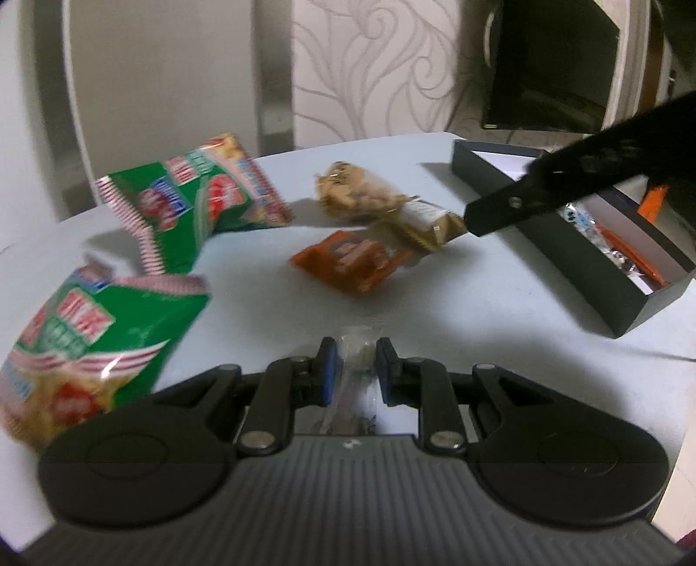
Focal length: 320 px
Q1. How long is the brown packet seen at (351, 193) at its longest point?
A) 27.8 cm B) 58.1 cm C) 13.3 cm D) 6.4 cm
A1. D

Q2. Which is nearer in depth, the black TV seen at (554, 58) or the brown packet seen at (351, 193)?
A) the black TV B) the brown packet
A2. B

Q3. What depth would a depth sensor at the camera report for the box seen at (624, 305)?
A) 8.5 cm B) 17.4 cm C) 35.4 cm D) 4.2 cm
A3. B

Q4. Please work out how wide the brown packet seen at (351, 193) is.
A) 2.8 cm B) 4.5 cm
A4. B

